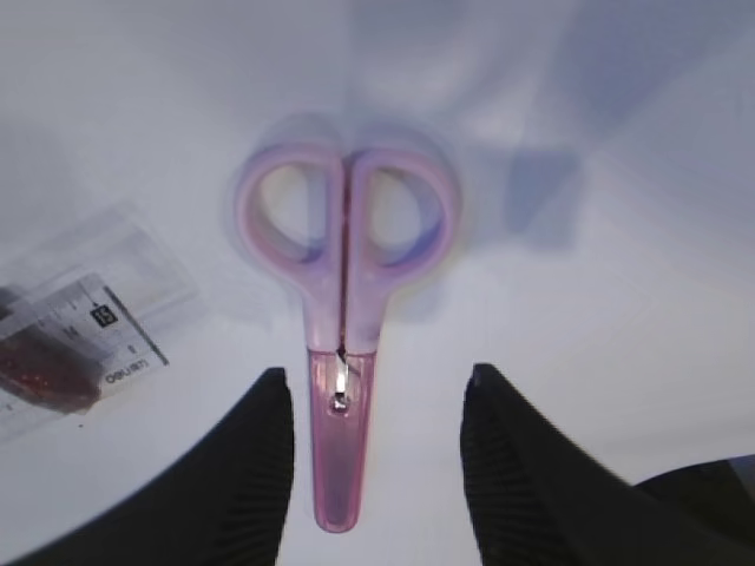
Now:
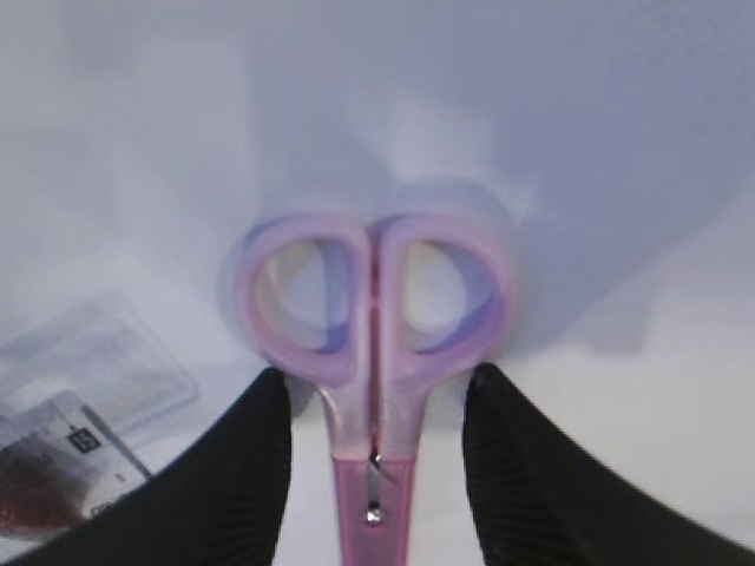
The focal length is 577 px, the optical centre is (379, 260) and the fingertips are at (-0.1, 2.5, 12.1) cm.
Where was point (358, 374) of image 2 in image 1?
[331, 279]
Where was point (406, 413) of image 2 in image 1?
[369, 314]
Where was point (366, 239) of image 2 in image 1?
[340, 167]
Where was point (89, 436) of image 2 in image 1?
[108, 312]
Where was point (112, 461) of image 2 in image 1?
[126, 334]
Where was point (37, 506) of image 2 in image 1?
[61, 374]
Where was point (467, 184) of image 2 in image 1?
[421, 122]
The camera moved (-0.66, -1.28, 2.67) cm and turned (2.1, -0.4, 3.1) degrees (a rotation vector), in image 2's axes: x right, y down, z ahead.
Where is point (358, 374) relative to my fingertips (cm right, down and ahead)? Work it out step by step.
Match in image 1: (331, 279)
Lens distortion: small
Corrected for the turn = (331, 279) rotated by (-2.1, 0.4, -3.1) degrees = (337, 303)
Disparity in y = 303 - 374 = -71 px
Pixels from centre = 303 - 260 = 43 px
Depth = (focal length × move down - pixels from centre × move ahead) / disparity = (577 × (-1.28) - 43 × 2.67) / (-71) = (-738.56 - 114.81) / (-71) = -853.37 / (-71) = 12.0 cm
Right of the camera = (x - centre x) × depth / focal length = (358 - 379) × 12.0 / 577 = -0.4 cm
Down from the camera = (y - centre y) × depth / focal length = (374 - 260) × 12.0 / 577 = 2.4 cm
From the fingertips = (right, down, depth) - fingertips = (-0.4, 2.4, 12.0) - (-0.1, 2.5, 12.1) = (-0.3, -0.1, -0.1) cm
Would closing now pinch that exact spot? yes
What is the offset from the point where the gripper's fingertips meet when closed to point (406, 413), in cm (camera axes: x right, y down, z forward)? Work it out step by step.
Match in image 1: (369, 314)
Lens distortion: small
Corrected for the turn = (369, 314) rotated by (-2.1, 0.4, -3.1) degrees = (377, 336)
Disparity in y = 336 - 413 = -77 px
Pixels from centre = 336 - 260 = 76 px
Depth = (focal length × move down - pixels from centre × move ahead) / disparity = (577 × (-1.28) - 76 × 2.67) / (-77) = (-738.56 - 202.92) / (-77) = -941.48 / (-77) = 12.2 cm
Right of the camera = (x - centre x) × depth / focal length = (406 - 379) × 12.2 / 577 = 0.6 cm
Down from the camera = (y - centre y) × depth / focal length = (413 - 260) × 12.2 / 577 = 3.2 cm
From the fingertips = (right, down, depth) - fingertips = (0.6, 3.2, 12.2) - (-0.1, 2.5, 12.1) = (0.7, 0.7, 0.1) cm
Would closing now pinch that exact spot? yes
